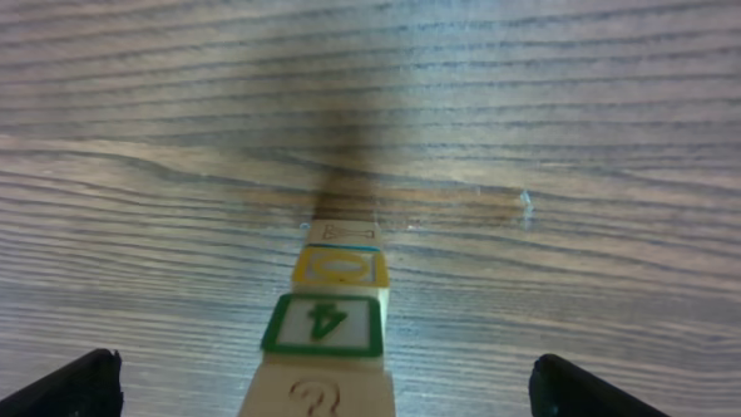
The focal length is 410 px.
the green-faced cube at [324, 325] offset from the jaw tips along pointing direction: 1.0cm.
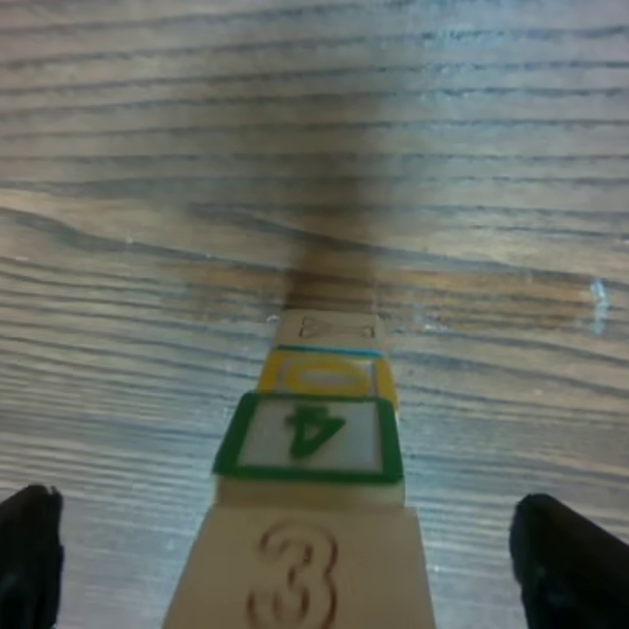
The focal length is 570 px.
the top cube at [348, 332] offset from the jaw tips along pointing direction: 6.7cm.
